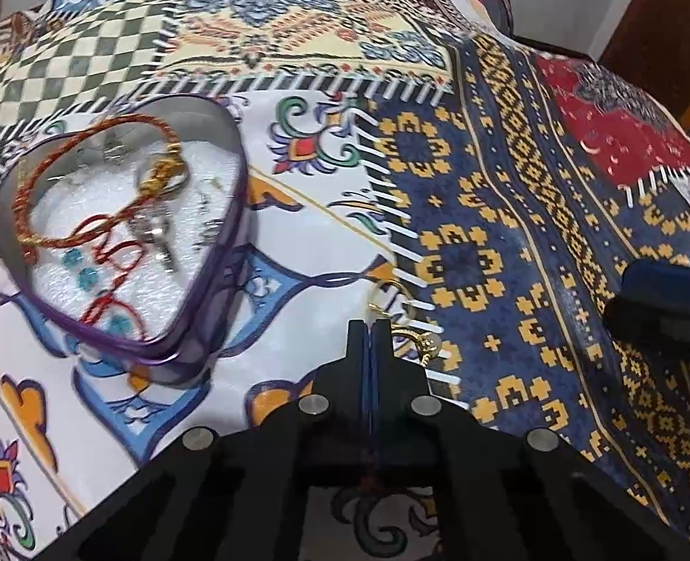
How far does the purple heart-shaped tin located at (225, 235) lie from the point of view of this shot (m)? 0.101
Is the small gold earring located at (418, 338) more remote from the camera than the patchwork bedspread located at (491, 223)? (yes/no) No.
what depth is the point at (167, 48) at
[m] 0.160
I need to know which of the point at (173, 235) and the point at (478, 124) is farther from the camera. point at (478, 124)
